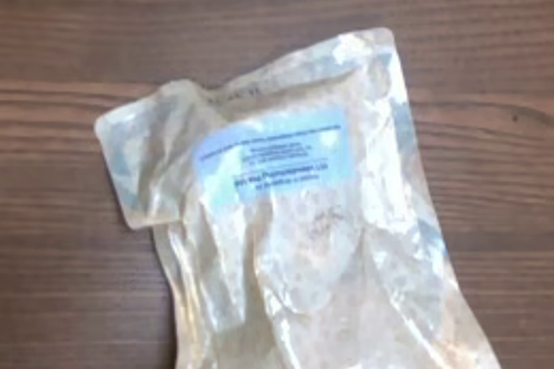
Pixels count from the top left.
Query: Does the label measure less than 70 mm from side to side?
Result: Yes.
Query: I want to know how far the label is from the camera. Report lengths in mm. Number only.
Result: 307
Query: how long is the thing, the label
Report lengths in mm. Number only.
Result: 73
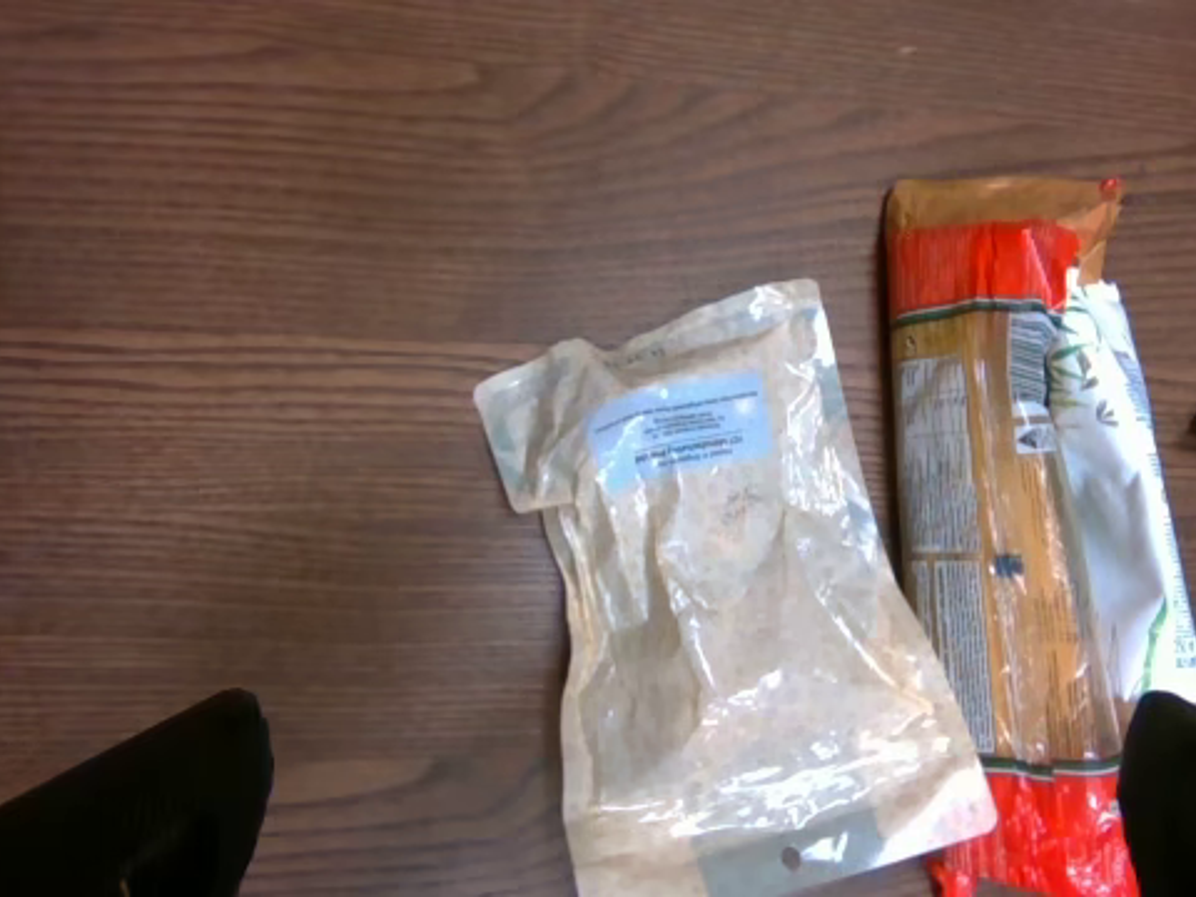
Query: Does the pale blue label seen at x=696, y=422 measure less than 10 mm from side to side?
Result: No.
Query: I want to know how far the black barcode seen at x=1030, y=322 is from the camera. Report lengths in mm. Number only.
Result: 313
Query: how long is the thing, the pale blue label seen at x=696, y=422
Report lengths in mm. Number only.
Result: 73
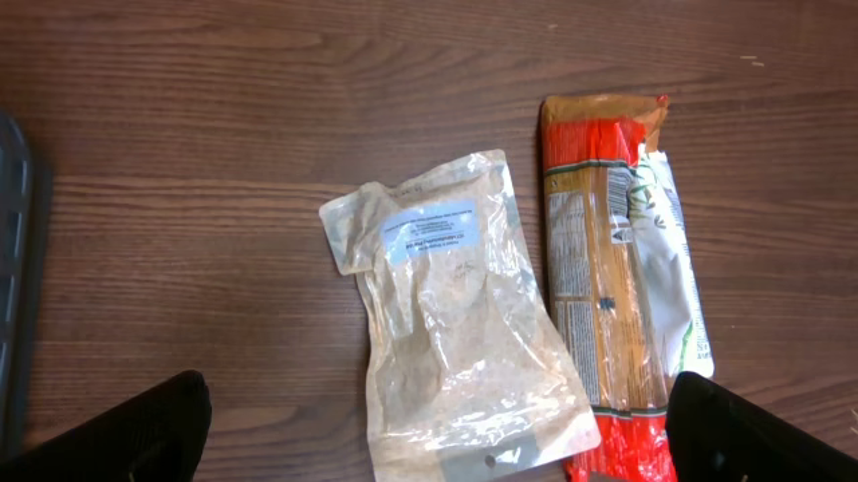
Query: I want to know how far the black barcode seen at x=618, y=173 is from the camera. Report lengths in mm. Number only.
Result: 312
